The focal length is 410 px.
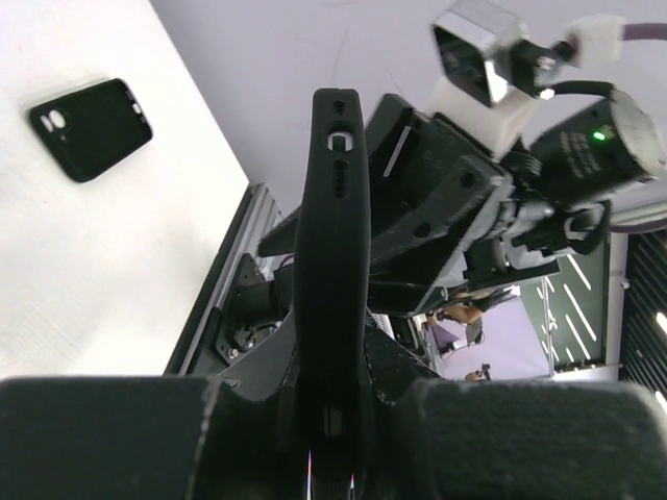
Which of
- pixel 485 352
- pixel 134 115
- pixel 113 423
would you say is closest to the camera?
pixel 113 423

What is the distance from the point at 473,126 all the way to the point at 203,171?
486mm

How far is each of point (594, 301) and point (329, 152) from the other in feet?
16.177

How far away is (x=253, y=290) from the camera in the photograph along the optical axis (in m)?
0.590

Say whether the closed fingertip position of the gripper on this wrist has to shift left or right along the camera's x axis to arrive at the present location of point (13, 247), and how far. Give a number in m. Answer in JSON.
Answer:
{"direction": "left", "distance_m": 0.251}

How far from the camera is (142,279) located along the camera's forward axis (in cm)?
44.3

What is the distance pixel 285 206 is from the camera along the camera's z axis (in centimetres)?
86.9

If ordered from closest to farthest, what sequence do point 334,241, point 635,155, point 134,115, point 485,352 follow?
point 334,241
point 635,155
point 134,115
point 485,352

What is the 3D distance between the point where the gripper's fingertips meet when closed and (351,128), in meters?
0.079

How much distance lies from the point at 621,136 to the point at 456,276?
1.143ft

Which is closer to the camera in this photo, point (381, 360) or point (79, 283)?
point (381, 360)

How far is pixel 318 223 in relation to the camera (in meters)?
0.069

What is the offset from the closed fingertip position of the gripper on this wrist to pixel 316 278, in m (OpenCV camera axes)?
(-0.002, -0.013, -0.082)

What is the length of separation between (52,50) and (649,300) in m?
4.754

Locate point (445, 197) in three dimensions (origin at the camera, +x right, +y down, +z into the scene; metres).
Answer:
(0.056, -0.030, 0.209)

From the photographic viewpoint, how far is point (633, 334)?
4091mm

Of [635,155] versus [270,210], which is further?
[270,210]

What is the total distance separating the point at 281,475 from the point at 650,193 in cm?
97.0

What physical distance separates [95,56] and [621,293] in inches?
191.39

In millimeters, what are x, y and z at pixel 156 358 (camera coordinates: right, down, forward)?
(-192, 110, 436)

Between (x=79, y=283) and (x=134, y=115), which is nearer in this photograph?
(x=79, y=283)

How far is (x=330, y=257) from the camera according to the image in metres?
0.067

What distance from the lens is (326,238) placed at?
6.8 cm

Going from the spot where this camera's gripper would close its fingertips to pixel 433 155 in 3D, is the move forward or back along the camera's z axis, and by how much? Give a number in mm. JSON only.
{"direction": "forward", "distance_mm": 86}

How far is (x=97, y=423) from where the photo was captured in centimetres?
3.2

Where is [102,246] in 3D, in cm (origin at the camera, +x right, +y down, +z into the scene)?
(-23.1, -1.0, 40.2)

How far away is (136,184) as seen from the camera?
46.9 cm
